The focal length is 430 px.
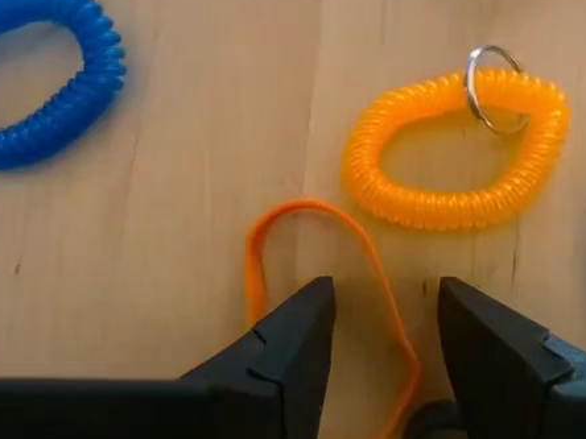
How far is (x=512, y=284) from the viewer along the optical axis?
0.103m

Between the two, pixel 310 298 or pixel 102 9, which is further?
pixel 102 9

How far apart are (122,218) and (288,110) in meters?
0.051

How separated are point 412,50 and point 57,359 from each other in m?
0.122

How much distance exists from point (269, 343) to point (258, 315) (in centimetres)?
3.7

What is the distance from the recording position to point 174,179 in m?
0.116

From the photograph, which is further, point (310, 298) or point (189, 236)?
point (189, 236)

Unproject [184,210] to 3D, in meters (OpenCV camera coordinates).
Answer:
(-0.028, -0.002, 0.114)

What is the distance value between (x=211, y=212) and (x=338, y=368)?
0.166ft

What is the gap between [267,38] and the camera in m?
0.120

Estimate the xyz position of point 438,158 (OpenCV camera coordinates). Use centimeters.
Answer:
(3.9, -1.6, 11.0)

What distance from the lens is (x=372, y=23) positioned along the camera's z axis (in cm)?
11.8

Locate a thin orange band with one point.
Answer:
[256,265]

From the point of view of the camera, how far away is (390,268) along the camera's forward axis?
0.107m

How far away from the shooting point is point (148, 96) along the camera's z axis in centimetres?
12.0

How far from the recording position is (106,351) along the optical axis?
4.34 inches

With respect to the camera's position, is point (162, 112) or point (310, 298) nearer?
point (310, 298)

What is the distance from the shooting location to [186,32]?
122 mm
